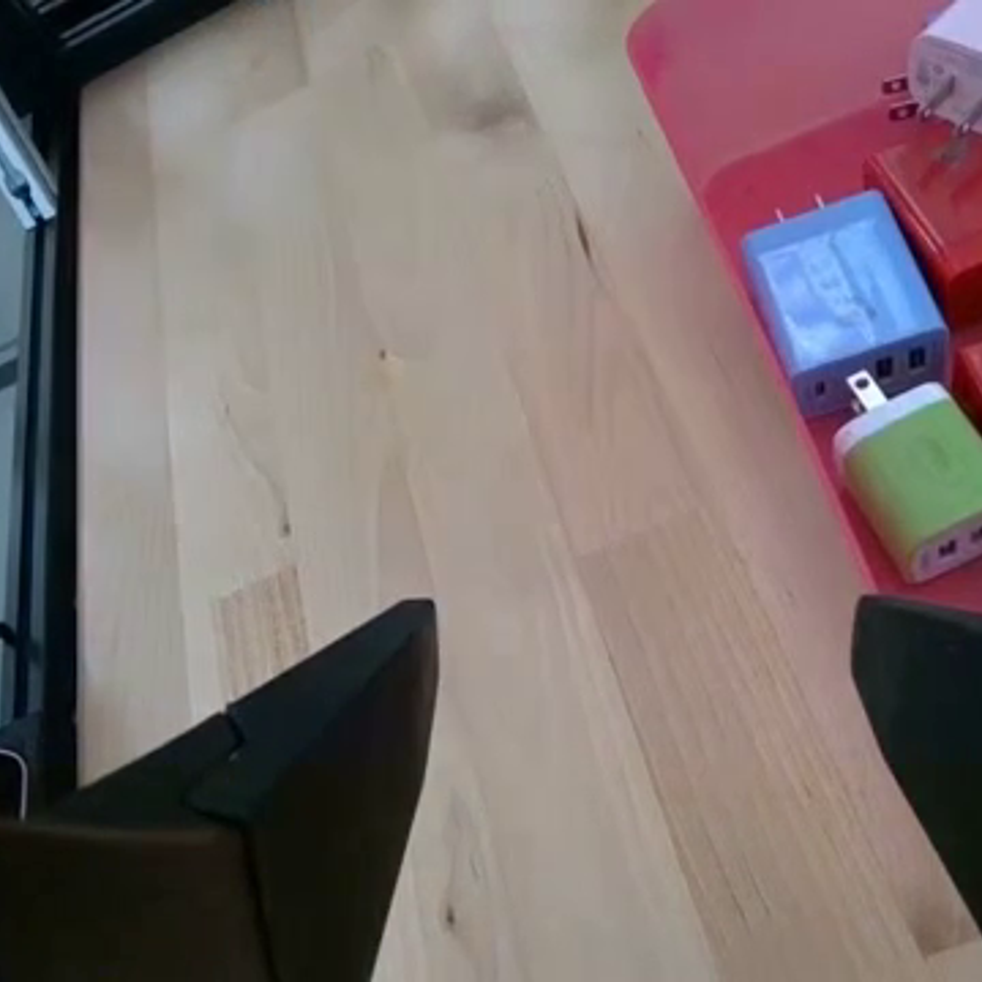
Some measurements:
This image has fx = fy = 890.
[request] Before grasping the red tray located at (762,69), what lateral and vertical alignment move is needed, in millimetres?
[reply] right 53 mm, up 84 mm
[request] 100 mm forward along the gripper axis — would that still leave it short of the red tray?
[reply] yep
